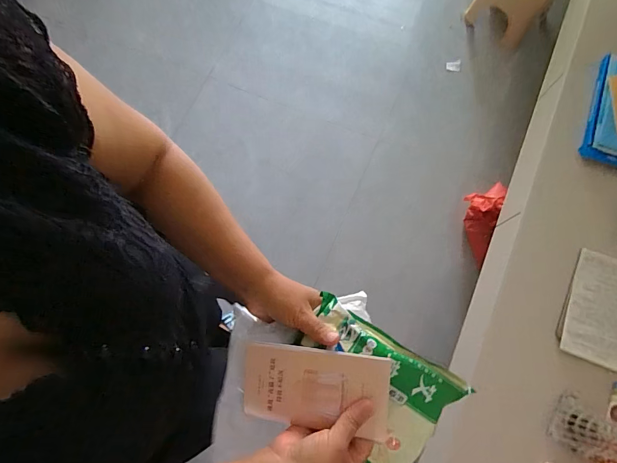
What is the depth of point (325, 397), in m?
0.39
